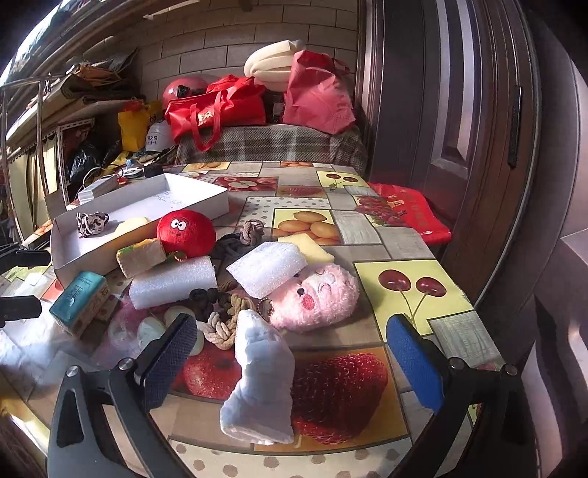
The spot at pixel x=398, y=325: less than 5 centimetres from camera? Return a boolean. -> false
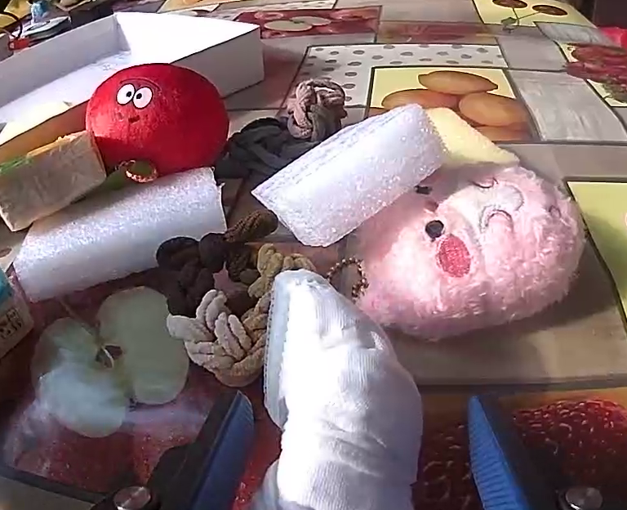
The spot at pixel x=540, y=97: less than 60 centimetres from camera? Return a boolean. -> true
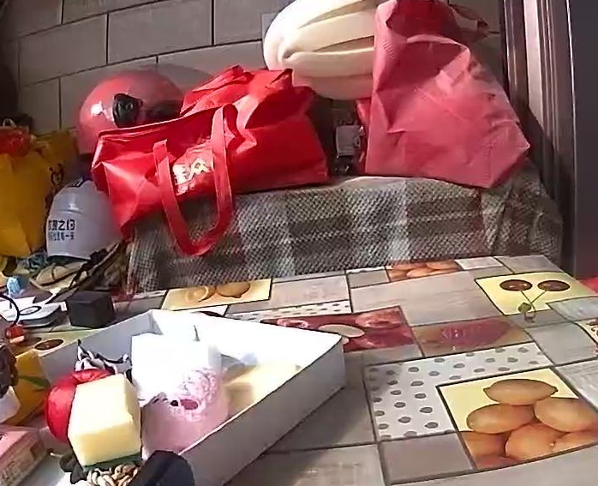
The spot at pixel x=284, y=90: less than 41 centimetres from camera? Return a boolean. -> false
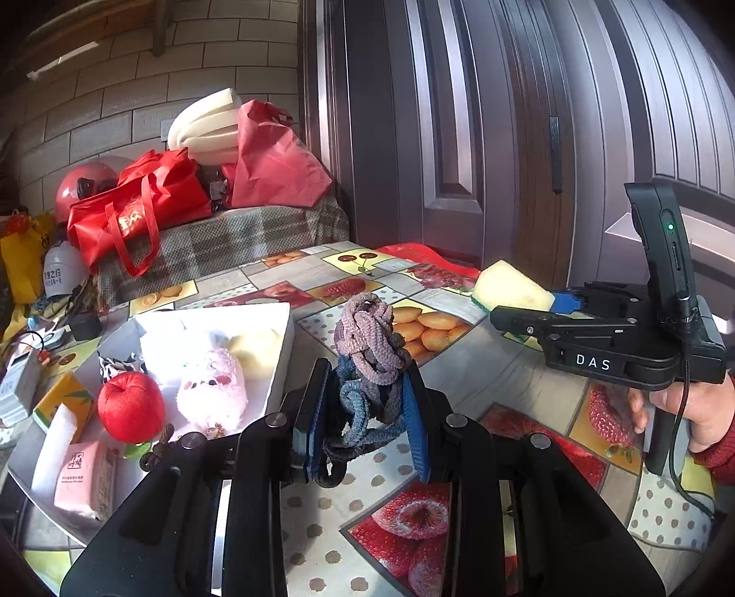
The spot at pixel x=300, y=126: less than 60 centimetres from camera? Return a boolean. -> false
